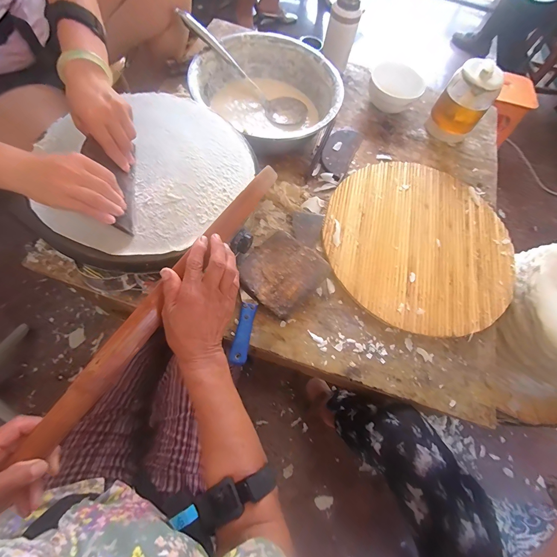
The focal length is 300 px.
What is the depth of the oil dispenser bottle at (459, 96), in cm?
78.9
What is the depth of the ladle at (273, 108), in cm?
76.6
